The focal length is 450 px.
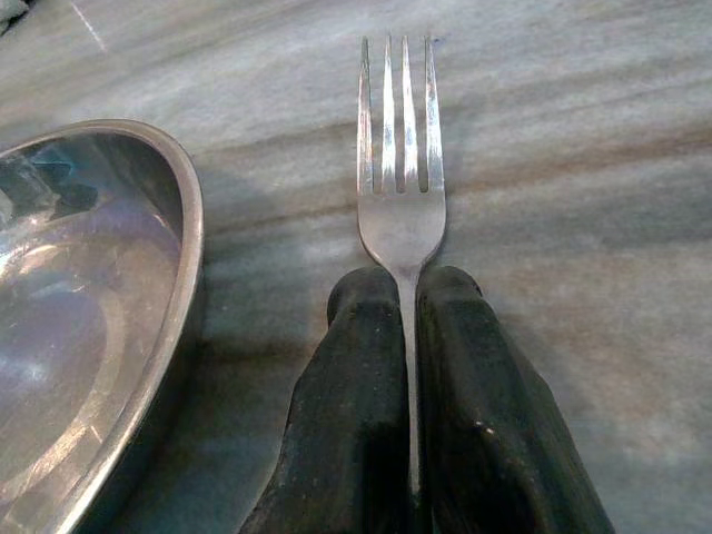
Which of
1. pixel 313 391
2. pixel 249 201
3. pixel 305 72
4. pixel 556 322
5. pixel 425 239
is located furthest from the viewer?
pixel 305 72

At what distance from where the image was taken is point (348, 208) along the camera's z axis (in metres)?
0.123

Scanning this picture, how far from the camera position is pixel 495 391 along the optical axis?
0.211 feet

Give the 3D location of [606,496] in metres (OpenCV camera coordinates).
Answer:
(0.040, 0.037, 0.071)

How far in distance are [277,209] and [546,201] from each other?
0.236ft

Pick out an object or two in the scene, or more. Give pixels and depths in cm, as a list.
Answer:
- silver metal fork (402,227): 12.0 cm

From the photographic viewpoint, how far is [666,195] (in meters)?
0.098

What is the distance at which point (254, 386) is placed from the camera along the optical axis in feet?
0.329

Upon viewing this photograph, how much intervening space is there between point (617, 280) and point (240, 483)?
8.5cm

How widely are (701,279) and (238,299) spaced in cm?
10.1

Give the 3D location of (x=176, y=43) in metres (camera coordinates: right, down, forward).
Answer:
(-0.090, -0.109, 0.229)

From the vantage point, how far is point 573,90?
0.407ft

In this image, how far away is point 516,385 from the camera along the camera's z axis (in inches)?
2.65

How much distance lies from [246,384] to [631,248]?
8.8 centimetres

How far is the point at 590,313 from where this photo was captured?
8.9 cm

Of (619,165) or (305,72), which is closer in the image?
(619,165)

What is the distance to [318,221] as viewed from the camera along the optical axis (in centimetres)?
12.3

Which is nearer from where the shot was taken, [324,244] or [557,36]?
[324,244]
